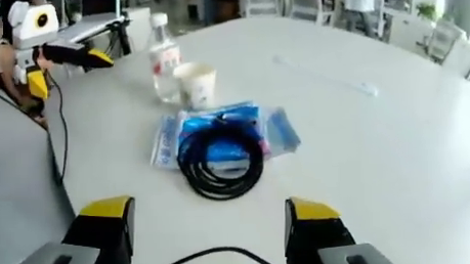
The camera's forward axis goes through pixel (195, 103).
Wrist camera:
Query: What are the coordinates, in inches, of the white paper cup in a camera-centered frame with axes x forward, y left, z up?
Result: [13.7, 0.5, 1.5]
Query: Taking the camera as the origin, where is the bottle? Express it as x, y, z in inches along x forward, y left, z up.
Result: [14.9, 3.0, 4.0]
